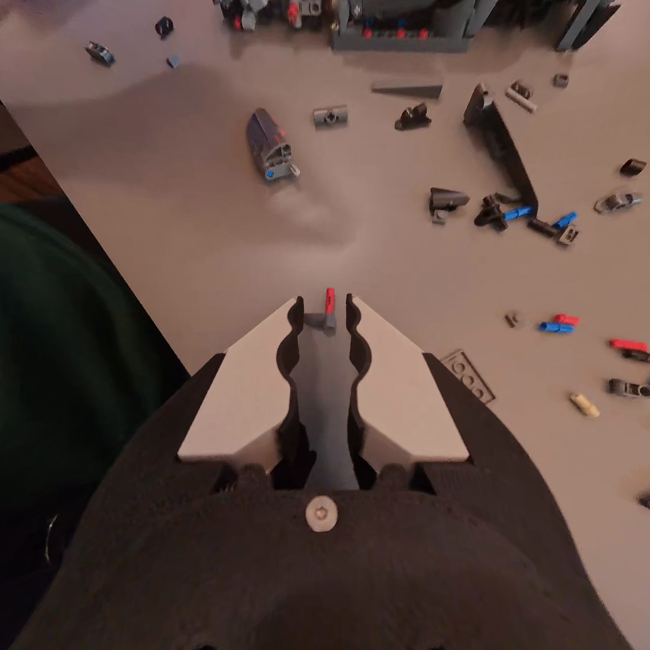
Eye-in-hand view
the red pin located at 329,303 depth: 0.162m
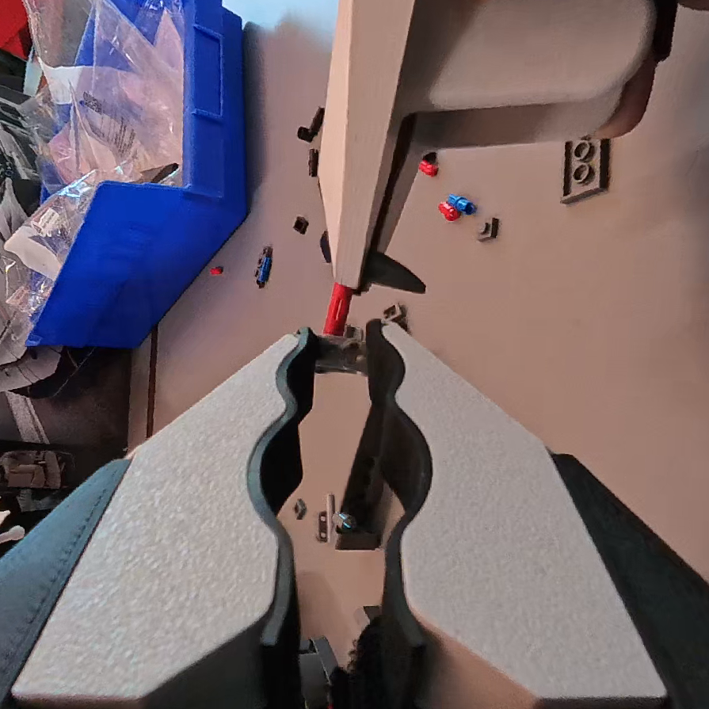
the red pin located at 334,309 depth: 0.154m
